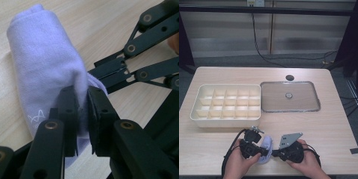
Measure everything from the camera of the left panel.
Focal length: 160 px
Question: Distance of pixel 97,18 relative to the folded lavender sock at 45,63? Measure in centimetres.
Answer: approx. 11.1 cm

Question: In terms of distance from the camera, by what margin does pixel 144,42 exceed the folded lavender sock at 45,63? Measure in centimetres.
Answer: approx. 3.6 cm

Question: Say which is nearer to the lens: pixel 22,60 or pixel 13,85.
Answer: pixel 22,60

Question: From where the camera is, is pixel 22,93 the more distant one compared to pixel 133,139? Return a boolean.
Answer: true

